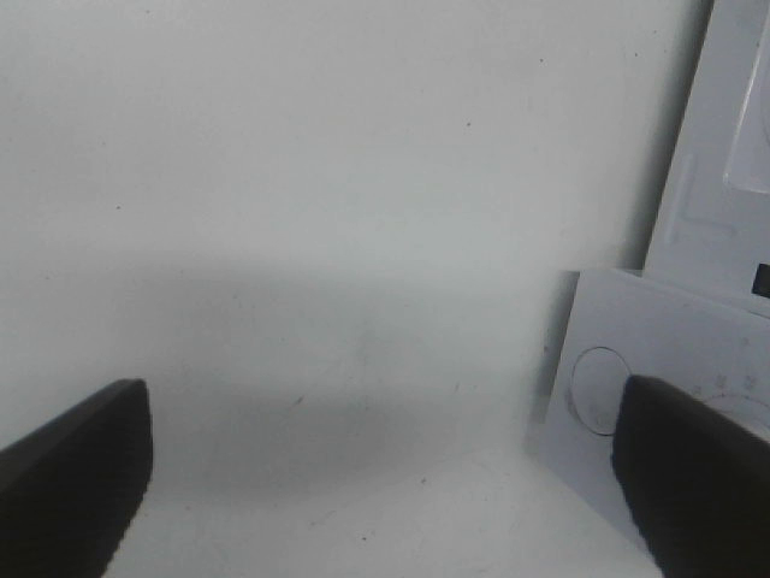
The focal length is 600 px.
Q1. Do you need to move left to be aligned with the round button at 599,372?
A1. No.

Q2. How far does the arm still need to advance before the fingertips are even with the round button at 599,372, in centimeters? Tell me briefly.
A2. About 11.6 centimetres.

